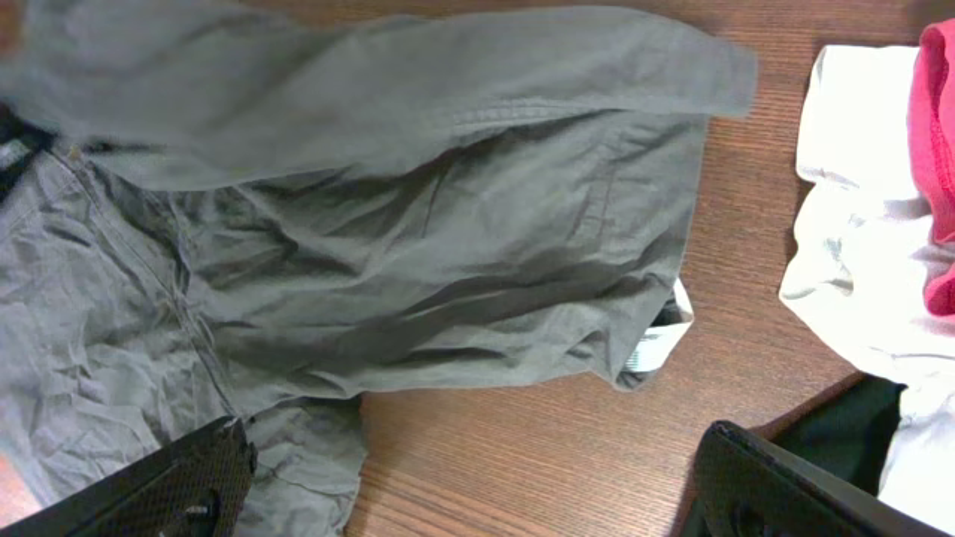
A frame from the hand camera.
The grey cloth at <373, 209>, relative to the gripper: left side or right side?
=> Left, I think.
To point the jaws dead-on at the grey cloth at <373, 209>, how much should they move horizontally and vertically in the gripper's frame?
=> It's 65 mm to the left and 24 mm down.
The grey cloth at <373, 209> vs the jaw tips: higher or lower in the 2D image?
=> The grey cloth at <373, 209> is higher in the 2D image.
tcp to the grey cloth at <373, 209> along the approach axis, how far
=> Still 224 mm.
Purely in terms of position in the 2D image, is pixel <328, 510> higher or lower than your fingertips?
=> Pixel <328, 510> is lower in the 2D image.
